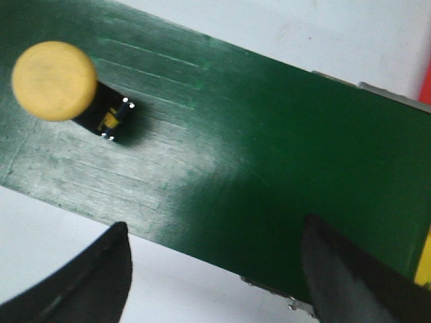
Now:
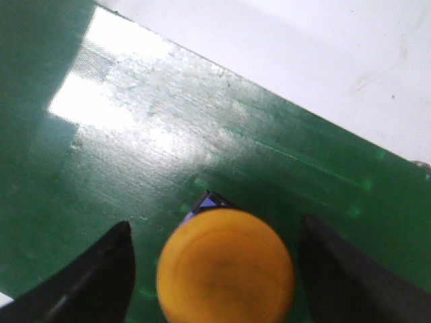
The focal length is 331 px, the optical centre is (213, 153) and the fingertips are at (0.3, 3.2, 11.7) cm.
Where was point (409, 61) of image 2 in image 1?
[319, 9]
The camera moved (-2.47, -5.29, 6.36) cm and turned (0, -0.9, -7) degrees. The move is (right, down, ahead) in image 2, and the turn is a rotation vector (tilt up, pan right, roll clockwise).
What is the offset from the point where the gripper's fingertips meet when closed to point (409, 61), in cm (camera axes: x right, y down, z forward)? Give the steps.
In image 1: (319, 9)
Lens distortion: small
Without the rotation = (319, 9) rotated by (0, 0.9, 7) degrees = (342, 23)
Shift in x = 342 - 409 = -67 px
Pixels from centre = 342 - 213 = 129 px
Depth = (focal length × move right - pixels from centre × move ahead) / shift = (331 × (-2.47) - 129 × 6.36) / (-67) = (-817.57 - 820.44) / (-67) = -1638.01 / (-67) = 24.4 cm
Right of the camera = (x - centre x) × depth / focal length = (409 - 213) × 24.4 / 331 = 14.4 cm
Down from the camera = (y - centre y) × depth / focal length = (61 - 153) × 24.4 / 331 = -6.8 cm
From the fingertips = (right, down, depth) - fingertips = (14.4, -6.8, 24.4) - (0.3, 3.2, 11.7) = (14.1, -10.0, 12.7) cm
Between the fingers? no
